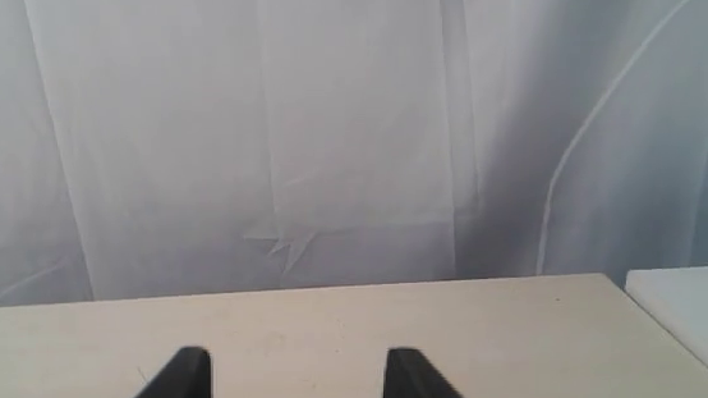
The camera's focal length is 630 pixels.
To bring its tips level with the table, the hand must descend 25.1 centimeters.
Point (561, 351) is 0.0 centimeters above the table.
